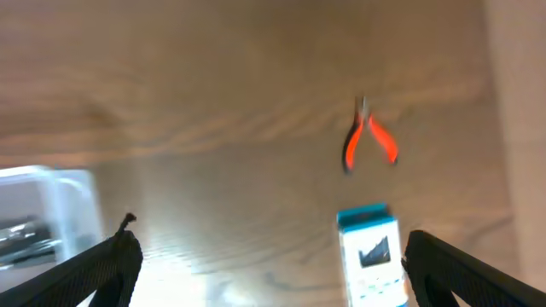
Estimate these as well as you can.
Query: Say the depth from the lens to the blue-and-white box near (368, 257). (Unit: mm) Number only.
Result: 364
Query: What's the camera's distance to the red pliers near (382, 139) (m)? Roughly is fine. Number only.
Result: 0.38
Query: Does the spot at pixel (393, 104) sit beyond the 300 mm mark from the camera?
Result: Yes.
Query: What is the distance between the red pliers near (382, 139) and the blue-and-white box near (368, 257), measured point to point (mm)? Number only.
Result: 159
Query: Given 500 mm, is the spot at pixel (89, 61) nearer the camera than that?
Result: Yes.
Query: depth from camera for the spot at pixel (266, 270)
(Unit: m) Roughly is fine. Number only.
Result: 0.37
